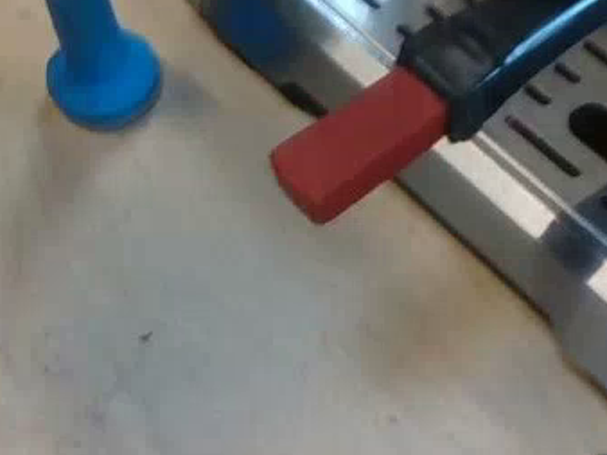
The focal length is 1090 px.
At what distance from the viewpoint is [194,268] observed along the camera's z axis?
0.45 metres

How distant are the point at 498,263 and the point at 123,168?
17.2cm

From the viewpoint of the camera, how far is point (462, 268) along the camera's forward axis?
446 mm

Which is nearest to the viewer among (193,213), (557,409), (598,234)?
(598,234)

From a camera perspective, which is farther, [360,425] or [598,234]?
[360,425]

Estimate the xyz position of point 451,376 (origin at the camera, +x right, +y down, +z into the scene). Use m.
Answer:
(0.057, 0.058, 0.420)

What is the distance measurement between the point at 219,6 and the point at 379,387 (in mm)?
185

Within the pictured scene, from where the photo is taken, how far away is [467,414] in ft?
1.35

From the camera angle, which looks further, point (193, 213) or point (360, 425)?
point (193, 213)

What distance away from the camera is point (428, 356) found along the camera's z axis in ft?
1.40

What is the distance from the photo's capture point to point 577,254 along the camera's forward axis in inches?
15.12

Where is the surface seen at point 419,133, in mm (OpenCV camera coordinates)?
(31, -25, 294)

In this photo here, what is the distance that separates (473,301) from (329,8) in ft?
0.43

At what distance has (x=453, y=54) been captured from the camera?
11.82 inches

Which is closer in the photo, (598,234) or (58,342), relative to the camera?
(598,234)

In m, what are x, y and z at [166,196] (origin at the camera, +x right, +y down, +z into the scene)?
(-0.059, -0.013, 0.475)

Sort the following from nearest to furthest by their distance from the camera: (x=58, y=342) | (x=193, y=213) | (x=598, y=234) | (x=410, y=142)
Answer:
(x=410, y=142) < (x=598, y=234) < (x=58, y=342) < (x=193, y=213)

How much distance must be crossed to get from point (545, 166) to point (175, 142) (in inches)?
6.68

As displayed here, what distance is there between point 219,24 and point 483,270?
0.16 meters

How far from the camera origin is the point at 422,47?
30.2 cm

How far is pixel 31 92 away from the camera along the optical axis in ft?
1.67

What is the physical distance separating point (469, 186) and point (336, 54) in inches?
3.14

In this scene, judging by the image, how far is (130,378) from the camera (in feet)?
1.41
